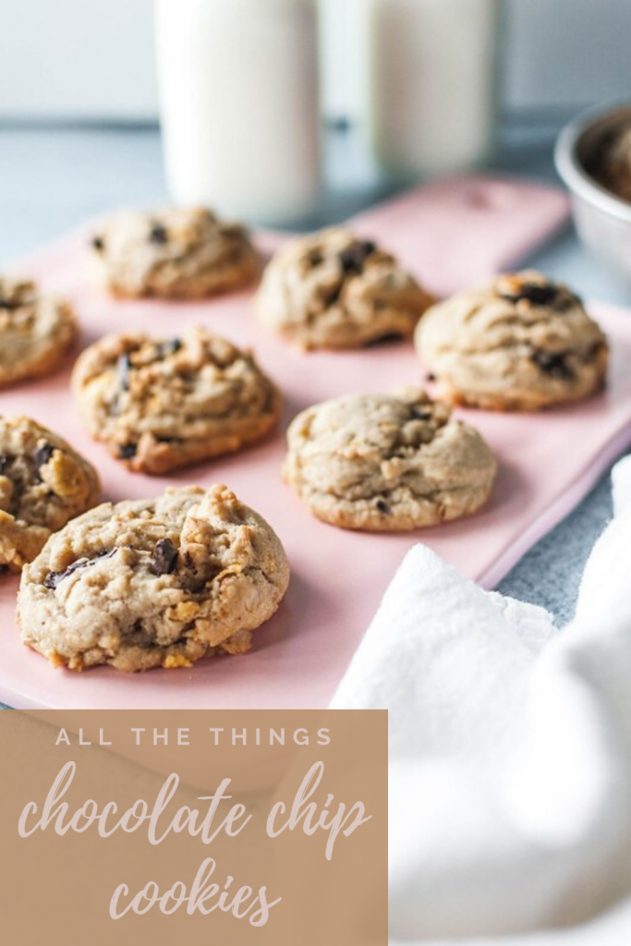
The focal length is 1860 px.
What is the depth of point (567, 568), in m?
0.466
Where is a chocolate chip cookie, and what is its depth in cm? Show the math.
Position in the image: (154, 583)
Opposite edges: (18, 613), (283, 552)
Size in pixels = sqrt((283 - 18)^2 + (613 - 552)^2) = 272 px
Physical size ≈ 6.2 cm
Distance from the camera = focal length * physical size / size in pixels = 1860 * 6.2 / 272 = 42.4 cm
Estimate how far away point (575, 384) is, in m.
0.519
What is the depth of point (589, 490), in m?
0.499
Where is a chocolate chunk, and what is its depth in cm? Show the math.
Position in the image: (74, 567)
Opposite edges: (43, 584), (115, 549)
Size in pixels = sqrt((115 - 43)^2 + (584 - 549)^2) = 80 px
Physical size ≈ 1.8 cm
Distance from the camera = focal length * physical size / size in pixels = 1860 * 1.8 / 80 = 41.9 cm
